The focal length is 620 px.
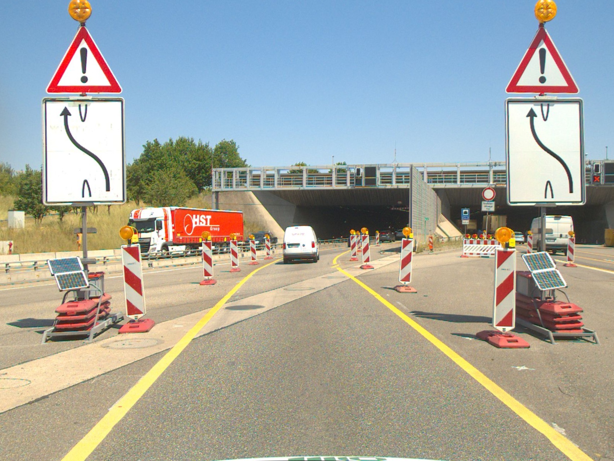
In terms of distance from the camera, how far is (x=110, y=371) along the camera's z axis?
6456mm

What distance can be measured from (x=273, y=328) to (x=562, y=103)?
5627 mm

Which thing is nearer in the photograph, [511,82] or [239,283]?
[511,82]

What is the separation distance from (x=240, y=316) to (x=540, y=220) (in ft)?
121

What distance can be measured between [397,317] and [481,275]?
1069 centimetres

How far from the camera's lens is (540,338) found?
8872mm

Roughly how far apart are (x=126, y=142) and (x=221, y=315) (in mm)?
3222

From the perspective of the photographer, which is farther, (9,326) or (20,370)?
(9,326)

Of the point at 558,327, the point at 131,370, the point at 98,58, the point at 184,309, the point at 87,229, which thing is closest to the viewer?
the point at 131,370

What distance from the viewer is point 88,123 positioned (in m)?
9.69

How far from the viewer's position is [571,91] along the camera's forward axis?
980 cm

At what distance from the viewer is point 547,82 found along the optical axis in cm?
979

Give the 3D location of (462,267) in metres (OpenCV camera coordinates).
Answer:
(6.33, 1.42, 25.16)

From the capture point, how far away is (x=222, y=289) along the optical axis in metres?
16.3

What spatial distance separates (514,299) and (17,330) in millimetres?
7719

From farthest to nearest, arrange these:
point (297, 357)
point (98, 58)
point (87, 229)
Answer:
point (87, 229)
point (98, 58)
point (297, 357)

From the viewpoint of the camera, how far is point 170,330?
364 inches

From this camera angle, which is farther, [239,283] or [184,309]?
[239,283]

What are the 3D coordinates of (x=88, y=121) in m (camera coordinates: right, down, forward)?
(-3.43, -1.63, 9.69)

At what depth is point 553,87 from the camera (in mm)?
9773

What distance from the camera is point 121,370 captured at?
653 cm

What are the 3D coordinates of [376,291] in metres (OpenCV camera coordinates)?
(1.68, 1.40, 15.02)

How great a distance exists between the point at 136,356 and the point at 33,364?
1105mm
